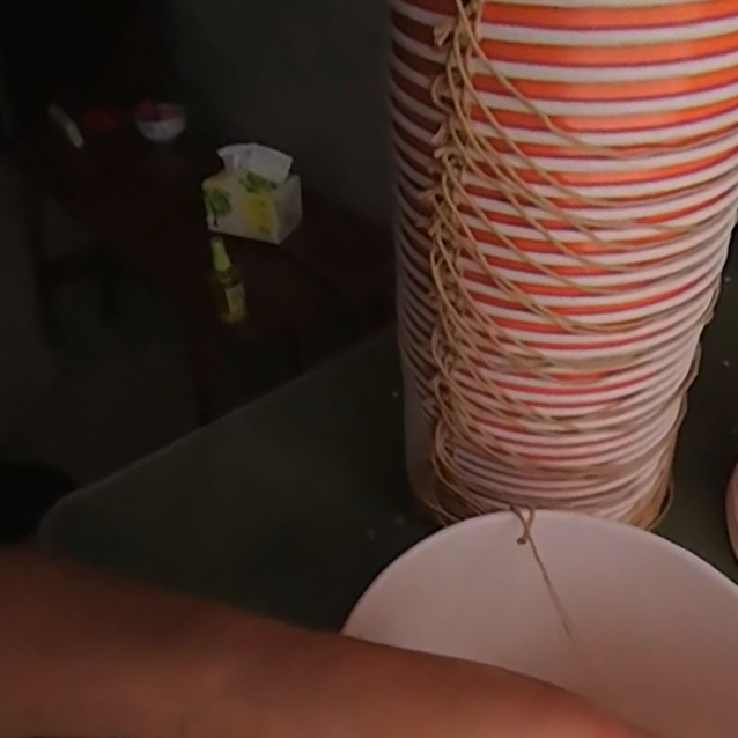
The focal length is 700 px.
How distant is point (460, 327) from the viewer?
0.33 m

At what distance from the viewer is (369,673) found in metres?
0.18

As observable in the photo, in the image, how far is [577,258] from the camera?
289 mm

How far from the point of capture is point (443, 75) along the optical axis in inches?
10.48

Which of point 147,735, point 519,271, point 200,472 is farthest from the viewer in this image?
point 200,472

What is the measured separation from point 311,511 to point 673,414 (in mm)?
294

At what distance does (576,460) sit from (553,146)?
0.17 metres

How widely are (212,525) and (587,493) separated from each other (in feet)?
0.90

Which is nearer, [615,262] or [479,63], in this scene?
[479,63]

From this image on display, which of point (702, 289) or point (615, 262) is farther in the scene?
point (702, 289)

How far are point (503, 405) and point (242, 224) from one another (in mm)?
855

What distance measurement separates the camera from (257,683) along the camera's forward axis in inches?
7.54

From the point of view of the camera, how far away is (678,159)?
0.883 ft

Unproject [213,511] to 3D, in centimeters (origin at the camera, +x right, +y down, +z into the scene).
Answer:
(-11.5, 10.5, 51.8)

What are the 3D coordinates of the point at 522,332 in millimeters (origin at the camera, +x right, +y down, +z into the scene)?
(70, -17, 320)

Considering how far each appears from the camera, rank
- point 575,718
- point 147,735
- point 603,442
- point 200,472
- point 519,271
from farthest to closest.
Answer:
point 200,472, point 603,442, point 519,271, point 147,735, point 575,718

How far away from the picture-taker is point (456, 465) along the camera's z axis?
39.3cm

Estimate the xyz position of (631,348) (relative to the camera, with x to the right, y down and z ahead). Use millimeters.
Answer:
(120, -9, 321)

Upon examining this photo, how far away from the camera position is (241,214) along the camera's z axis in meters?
1.11

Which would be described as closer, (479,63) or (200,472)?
(479,63)

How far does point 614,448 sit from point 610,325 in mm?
86

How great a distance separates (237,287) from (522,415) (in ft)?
2.26

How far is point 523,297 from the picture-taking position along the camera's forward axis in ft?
1.00
